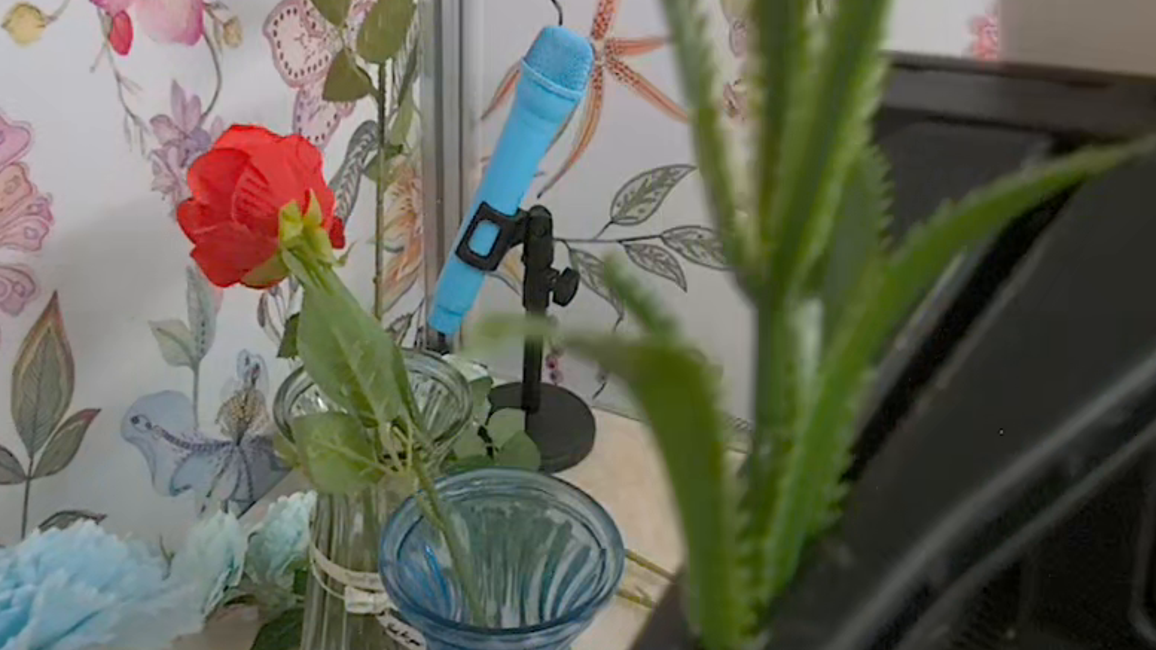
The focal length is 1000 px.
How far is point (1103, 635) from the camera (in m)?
0.111
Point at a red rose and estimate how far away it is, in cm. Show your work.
Location: (259, 174)
Edges: (181, 228), (326, 183)
Size in the image = √((326 - 181)² + (228 - 183)²) = 152 px
True size ≈ 6.8 cm
Distance from the camera = focal length · true size / size in the image = 1000 · 6.8 / 152 = 44.7 cm
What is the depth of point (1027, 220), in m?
0.101
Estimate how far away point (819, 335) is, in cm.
8.2
